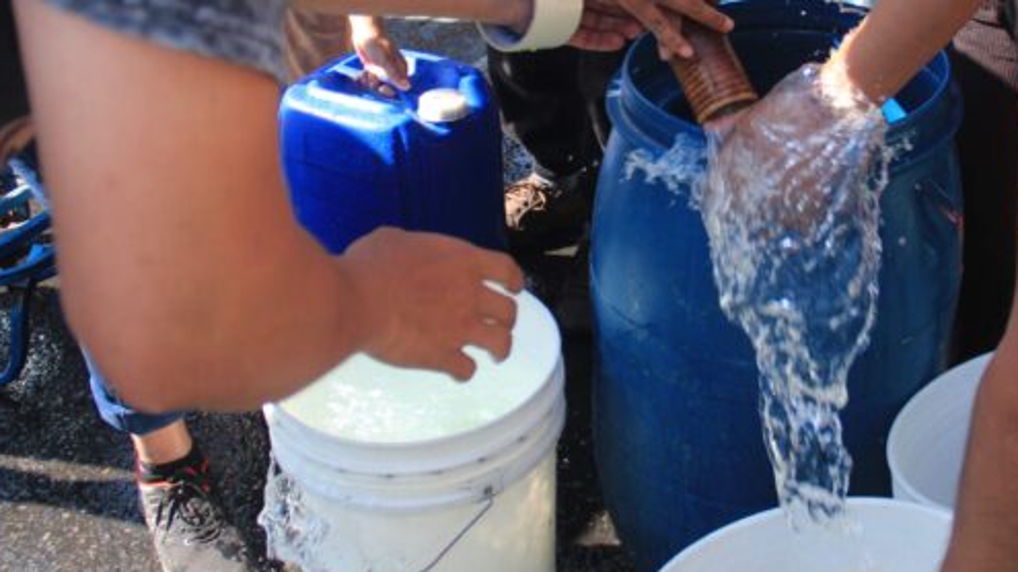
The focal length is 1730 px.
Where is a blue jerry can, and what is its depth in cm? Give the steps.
Pixel: (395, 153)
Endpoints: (282, 143), (502, 163)
Size in the image = sqrt((502 - 282)^2 + (163 - 143)^2) = 221 px
Real size: about 32.8 cm
Distance = focal length * real size / size in the image = 1730 * 32.8 / 221 = 256.8 cm
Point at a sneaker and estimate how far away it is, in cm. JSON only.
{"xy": [194, 531], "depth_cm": 239.3}
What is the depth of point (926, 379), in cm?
217.0
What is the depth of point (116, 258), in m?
1.27
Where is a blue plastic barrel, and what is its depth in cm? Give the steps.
Pixel: (681, 315)
Endpoints: (640, 570), (858, 11)
Size in the image = sqrt((858 - 640)^2 + (570 - 11)^2) = 600 px
Real size: about 73.8 cm
Distance = focal length * real size / size in the image = 1730 * 73.8 / 600 = 212.8 cm
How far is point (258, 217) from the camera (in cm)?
130.5
